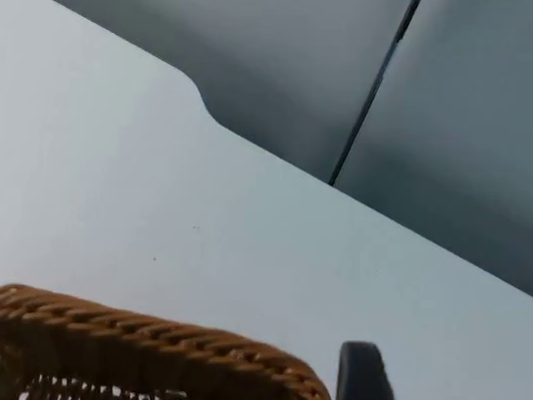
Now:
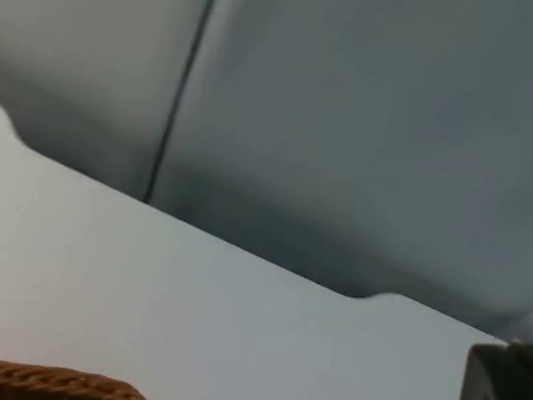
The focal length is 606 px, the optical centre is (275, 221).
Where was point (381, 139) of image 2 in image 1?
out of view
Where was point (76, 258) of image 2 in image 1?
[267, 243]
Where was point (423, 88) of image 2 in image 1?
out of view
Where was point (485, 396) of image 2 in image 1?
on the gripper
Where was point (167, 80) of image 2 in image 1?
[382, 45]
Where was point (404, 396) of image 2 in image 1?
out of view
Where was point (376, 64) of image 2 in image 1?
out of view
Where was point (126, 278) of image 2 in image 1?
[319, 271]
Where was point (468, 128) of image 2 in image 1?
out of view
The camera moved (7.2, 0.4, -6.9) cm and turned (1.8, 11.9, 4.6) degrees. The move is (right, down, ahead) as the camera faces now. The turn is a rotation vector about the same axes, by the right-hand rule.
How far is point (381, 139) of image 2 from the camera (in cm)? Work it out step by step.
Same point in image 1: out of view, so can't triangulate
Depth ≈ 53.5 cm
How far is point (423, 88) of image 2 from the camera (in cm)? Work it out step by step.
Same point in image 1: out of view, so can't triangulate
Depth ≈ 48.9 cm
